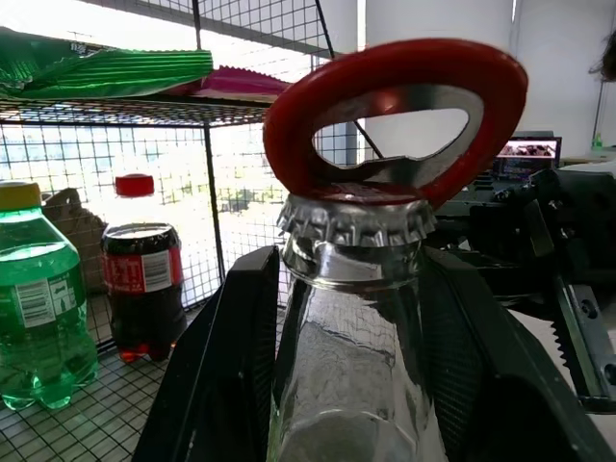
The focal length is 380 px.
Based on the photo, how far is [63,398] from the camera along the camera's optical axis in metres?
0.27

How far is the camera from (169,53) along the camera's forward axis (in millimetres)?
156

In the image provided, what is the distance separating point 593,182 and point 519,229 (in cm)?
2.8

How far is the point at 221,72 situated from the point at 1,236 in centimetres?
18.5

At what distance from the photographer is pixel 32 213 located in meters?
0.26

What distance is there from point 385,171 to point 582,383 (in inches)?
3.62

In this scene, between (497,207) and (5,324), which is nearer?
(497,207)

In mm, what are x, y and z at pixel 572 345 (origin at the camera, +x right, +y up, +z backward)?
(82, -35, -116)

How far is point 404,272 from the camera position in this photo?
0.08 metres

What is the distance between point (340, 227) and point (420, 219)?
0.050ft

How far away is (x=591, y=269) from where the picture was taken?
4.53 inches

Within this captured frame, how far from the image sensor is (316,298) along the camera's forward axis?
8.0cm

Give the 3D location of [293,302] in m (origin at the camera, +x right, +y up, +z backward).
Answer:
(-0.003, -0.015, -0.082)

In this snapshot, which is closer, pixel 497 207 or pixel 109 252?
pixel 497 207

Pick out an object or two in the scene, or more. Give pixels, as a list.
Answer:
- red bottle opener (397, 119)

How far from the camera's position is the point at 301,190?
0.07 m

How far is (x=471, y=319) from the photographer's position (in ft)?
0.22

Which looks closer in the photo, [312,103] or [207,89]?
[312,103]
